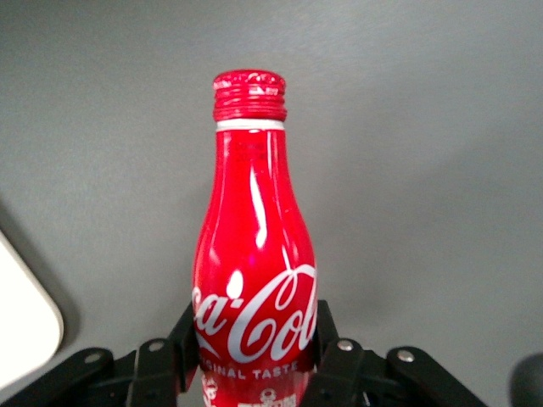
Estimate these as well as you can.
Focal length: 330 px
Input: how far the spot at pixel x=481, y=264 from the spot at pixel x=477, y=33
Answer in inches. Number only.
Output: 7.3
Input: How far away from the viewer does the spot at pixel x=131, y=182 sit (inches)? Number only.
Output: 9.8
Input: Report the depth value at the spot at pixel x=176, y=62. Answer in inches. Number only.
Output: 9.4
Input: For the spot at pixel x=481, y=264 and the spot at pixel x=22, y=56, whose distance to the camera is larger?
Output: spot at pixel x=481, y=264
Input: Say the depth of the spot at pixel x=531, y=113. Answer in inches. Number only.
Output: 10.2
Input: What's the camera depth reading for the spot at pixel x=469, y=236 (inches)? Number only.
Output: 10.7
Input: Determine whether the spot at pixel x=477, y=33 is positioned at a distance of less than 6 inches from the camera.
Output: No.
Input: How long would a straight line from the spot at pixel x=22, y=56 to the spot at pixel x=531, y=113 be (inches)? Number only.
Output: 15.3
